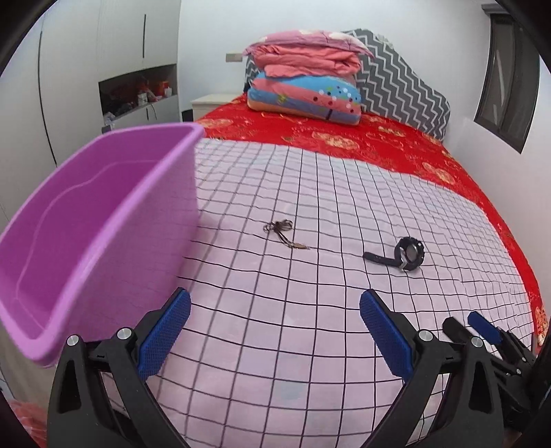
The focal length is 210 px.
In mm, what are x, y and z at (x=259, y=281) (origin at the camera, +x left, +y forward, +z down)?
(25, 318, 78)

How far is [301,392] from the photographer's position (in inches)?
8.18

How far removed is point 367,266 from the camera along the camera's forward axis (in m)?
0.364

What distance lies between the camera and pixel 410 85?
1161mm

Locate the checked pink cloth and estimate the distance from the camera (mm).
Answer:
(310, 327), 275 mm

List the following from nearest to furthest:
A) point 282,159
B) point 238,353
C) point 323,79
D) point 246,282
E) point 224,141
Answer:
1. point 238,353
2. point 246,282
3. point 282,159
4. point 224,141
5. point 323,79

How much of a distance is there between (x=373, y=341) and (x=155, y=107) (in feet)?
7.526

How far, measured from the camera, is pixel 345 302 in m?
0.308

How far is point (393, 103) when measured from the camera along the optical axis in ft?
4.303

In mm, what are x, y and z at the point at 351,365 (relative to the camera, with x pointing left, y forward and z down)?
(-104, 233, 185)

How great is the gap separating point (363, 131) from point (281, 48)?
2.162ft

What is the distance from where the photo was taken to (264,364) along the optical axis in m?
0.231

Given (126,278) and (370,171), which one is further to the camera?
(370,171)

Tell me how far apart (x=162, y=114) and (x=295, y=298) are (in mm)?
2233

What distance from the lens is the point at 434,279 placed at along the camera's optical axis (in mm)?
346

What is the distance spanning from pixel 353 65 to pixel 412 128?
3.041 ft

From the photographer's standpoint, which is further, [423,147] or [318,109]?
[423,147]

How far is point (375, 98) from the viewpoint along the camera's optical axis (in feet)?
4.393
